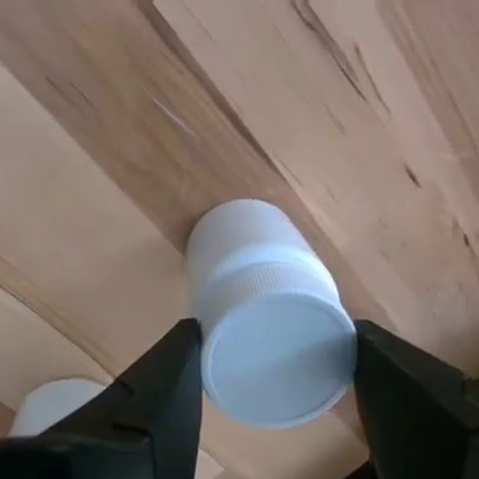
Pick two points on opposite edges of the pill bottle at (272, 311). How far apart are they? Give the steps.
Actual size ≈ 3.0 cm
Edge pixels: (200, 323), (340, 301)
Size in pixels = √((340 - 200)² + (323 - 301)²) = 142 px
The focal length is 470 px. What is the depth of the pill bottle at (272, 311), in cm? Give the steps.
Distance from the camera = focal length × actual size / size in pixels = 470 × 3.0 / 142 = 9.9 cm
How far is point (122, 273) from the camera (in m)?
0.16
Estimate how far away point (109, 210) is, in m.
0.15
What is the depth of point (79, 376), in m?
0.17
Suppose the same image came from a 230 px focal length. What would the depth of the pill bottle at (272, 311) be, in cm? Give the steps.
Distance from the camera = focal length × actual size / size in pixels = 230 × 3.0 / 142 = 4.9 cm
